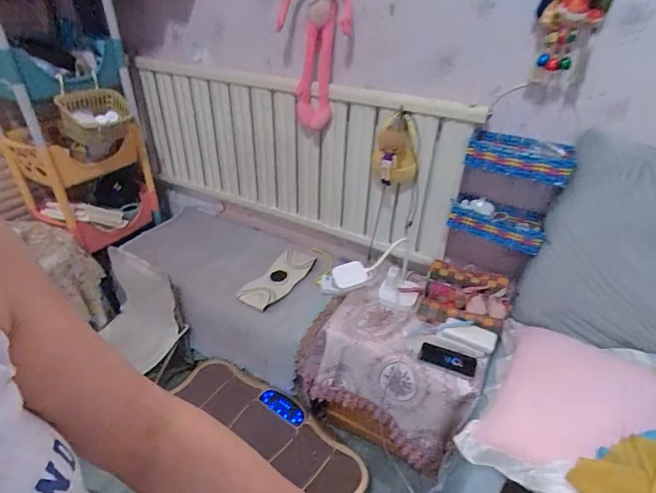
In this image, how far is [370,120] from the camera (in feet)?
3.619

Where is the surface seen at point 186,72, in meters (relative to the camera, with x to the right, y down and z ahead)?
(-0.445, -0.548, 1.218)

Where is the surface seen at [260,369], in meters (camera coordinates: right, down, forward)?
(-0.243, 0.444, 1.390)

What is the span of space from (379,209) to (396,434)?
696mm

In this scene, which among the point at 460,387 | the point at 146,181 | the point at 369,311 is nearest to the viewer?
the point at 460,387

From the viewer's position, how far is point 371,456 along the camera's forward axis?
1191 mm

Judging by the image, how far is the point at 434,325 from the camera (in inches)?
43.99

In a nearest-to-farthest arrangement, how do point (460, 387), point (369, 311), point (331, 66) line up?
point (460, 387)
point (331, 66)
point (369, 311)

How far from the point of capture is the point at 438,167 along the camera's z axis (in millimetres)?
1141

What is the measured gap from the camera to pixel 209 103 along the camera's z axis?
4.121 ft

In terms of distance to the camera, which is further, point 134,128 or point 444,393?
point 134,128

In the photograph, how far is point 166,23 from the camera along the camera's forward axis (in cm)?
111.8

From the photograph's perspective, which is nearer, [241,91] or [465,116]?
[465,116]

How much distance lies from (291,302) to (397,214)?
1.602 ft

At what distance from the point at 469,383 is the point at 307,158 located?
820mm

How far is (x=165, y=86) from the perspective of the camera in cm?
128.2

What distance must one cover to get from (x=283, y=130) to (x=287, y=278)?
1.713 feet

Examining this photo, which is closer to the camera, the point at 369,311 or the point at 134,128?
the point at 369,311

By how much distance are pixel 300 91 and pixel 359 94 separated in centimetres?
21.9

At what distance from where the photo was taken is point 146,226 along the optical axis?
158.2cm

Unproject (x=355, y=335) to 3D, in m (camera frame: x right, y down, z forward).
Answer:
(0.081, 0.262, 1.136)

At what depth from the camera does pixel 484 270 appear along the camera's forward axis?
46.94 inches

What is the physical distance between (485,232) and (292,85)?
67.8cm
